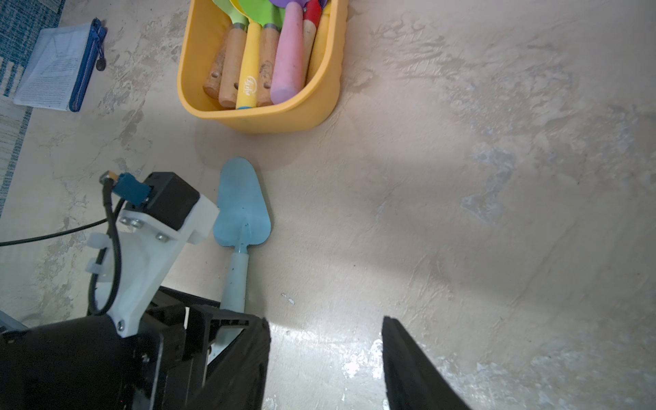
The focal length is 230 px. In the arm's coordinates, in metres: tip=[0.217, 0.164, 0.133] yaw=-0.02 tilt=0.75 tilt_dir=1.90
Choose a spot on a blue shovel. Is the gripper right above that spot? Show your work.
Blue shovel: at (242, 225)
Where the gripper would land: (366, 295)
Offset right in the image ≈ -0.132 m
Offset up in the image ≈ 0.062 m
Image right, in the arm's axes = (cos(yaw), sin(yaw)) = (cos(-0.02), sin(-0.02)) = (1.000, -0.020)
Image up, in the arm's axes = (-sin(yaw), cos(yaw)) = (0.020, 1.000)
Move = offset right × image right + offset up × image up = -0.132 × (1.000, -0.020) + 0.062 × (0.020, 1.000) = (-0.131, 0.065) m
New position = tip + move = (0.217, 0.164) + (-0.131, 0.065) = (0.086, 0.229) m
Distance to move = √((-0.131)² + 0.065²) = 0.146 m
Lined up (within 0.02 m)? 0.146 ≥ 0.02, so no
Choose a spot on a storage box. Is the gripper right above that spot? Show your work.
Storage box: at (304, 111)
Where the gripper would land: (366, 295)
Offset right in the image ≈ -0.043 m
Offset up in the image ≈ 0.149 m
Image right, in the arm's axes = (cos(yaw), sin(yaw)) = (cos(-0.02), sin(-0.02)) = (1.000, -0.020)
Image up, in the arm's axes = (-sin(yaw), cos(yaw)) = (0.020, 1.000)
Move = offset right × image right + offset up × image up = -0.043 × (1.000, -0.020) + 0.149 × (0.020, 1.000) = (-0.040, 0.150) m
New position = tip + move = (0.217, 0.164) + (-0.040, 0.150) = (0.177, 0.314) m
Distance to move = √((-0.040)² + 0.150²) = 0.155 m
Lined up (within 0.02 m)? 0.155 ≥ 0.02, so no
